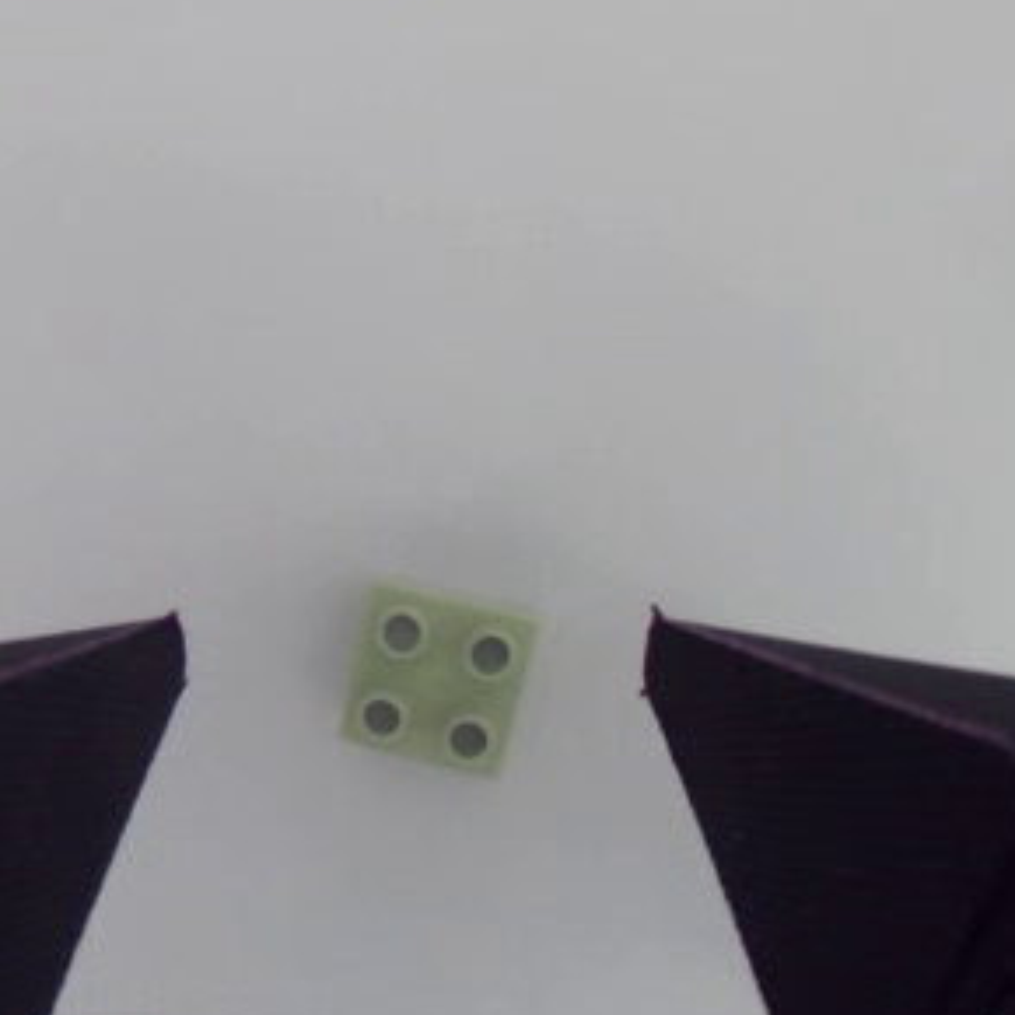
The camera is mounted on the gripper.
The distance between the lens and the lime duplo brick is fourteen centimetres.
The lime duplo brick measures three centimetres across.
